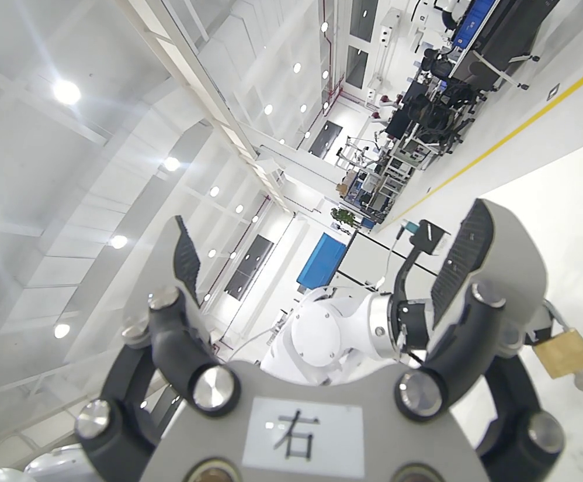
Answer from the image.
Which is farther out, the point at (523, 121) or the point at (370, 78)? The point at (370, 78)
Of the point at (236, 230) and the point at (532, 131), which one is farther from the camera? The point at (236, 230)
If you measured from the camera, would the point at (450, 82) or the point at (352, 319) be closer? The point at (352, 319)
